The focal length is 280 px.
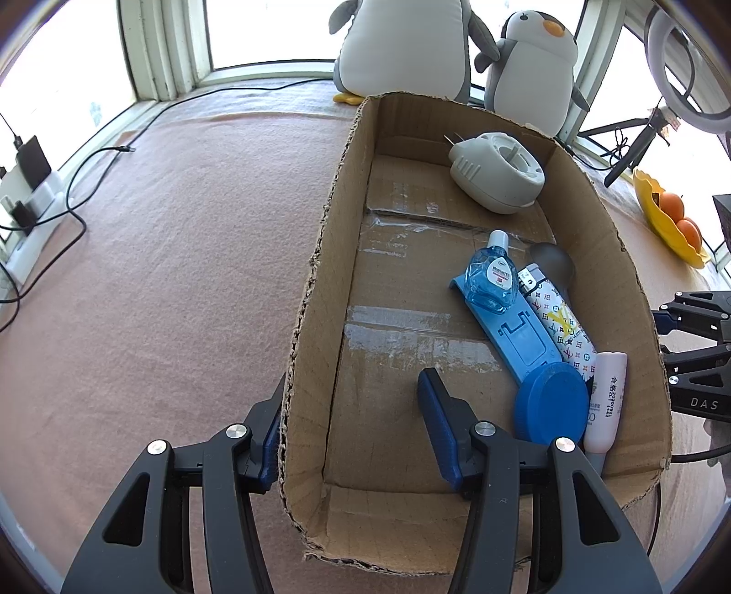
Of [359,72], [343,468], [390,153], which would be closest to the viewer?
[343,468]

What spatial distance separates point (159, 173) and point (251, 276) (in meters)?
0.188

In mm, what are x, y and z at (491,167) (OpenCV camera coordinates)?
(83, -88, 151)

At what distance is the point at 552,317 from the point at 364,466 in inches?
5.11

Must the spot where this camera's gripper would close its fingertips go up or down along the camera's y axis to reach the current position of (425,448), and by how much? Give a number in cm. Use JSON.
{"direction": "down", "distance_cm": 3.0}

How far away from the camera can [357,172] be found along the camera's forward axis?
14.4cm

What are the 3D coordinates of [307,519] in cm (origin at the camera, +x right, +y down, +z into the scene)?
(-1.4, 5.7, 5.7)

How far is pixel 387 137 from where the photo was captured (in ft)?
0.676

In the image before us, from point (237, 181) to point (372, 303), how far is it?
0.505 ft

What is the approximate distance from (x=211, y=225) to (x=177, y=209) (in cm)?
4.5

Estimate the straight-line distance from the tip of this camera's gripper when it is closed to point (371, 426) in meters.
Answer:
0.025

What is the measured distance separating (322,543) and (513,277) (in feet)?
0.465

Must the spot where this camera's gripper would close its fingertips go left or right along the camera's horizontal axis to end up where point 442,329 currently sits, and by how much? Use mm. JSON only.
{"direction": "right", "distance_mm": 42}

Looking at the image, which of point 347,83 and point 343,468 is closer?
point 343,468

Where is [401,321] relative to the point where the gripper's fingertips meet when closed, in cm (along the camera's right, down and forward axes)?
(2.1, -2.6, 1.2)

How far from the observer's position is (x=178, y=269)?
0.504 feet

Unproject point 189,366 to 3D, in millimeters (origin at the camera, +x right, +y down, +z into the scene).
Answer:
(-90, 33, 126)

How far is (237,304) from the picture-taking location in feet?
0.476

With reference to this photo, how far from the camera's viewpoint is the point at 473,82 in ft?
1.140

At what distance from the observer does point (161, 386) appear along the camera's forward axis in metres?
0.118

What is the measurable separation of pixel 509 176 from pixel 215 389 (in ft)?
0.680

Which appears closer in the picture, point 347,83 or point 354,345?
point 354,345

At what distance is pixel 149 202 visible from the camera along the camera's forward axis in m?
0.184

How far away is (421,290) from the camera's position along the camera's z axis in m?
0.153

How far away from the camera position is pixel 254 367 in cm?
13.0

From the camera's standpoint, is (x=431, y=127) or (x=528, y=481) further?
(x=431, y=127)

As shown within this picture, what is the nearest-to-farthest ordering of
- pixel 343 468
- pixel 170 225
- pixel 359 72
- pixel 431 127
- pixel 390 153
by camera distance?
pixel 343 468 → pixel 170 225 → pixel 431 127 → pixel 390 153 → pixel 359 72
